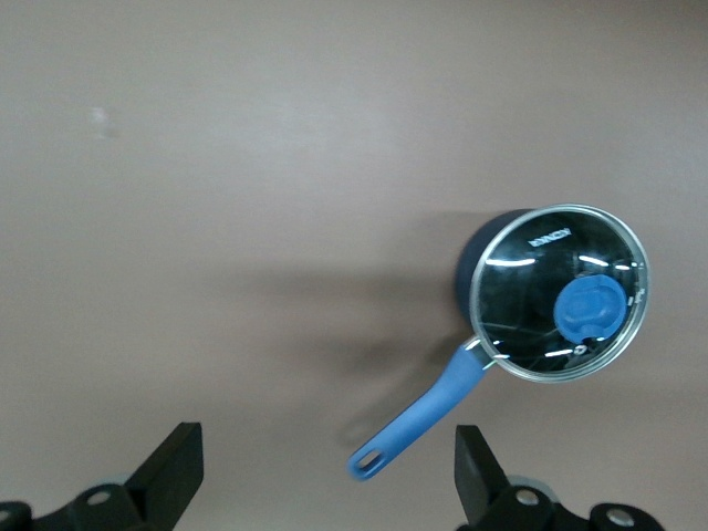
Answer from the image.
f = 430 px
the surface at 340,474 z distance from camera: 514mm.
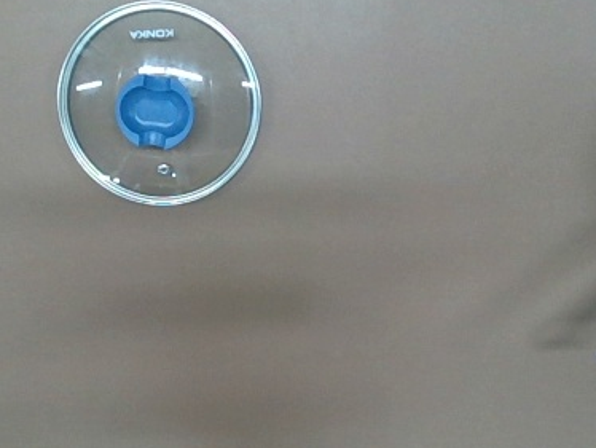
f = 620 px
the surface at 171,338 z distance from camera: 586mm.
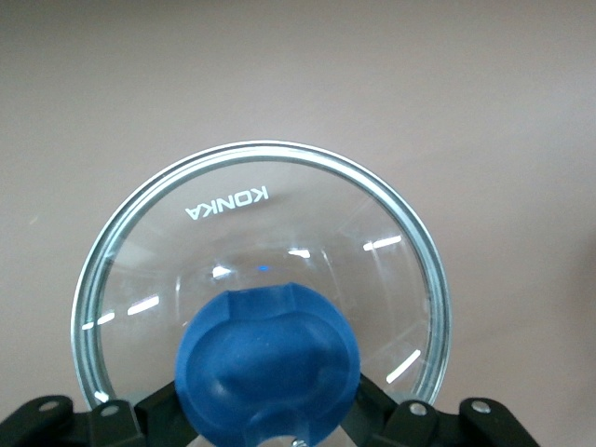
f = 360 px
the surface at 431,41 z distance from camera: 319mm.
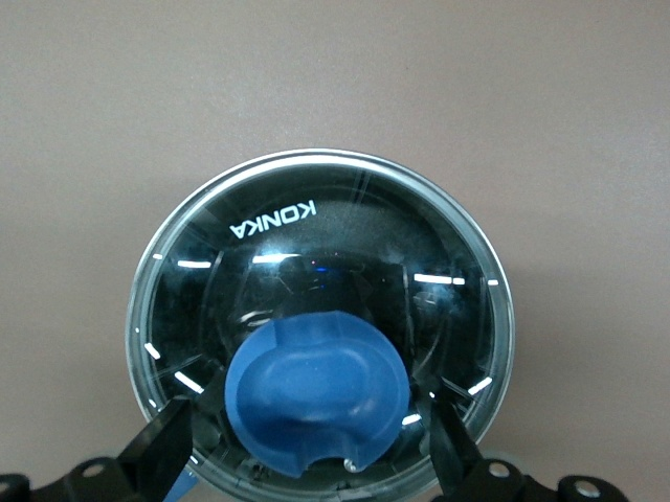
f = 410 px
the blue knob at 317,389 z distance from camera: 133mm.
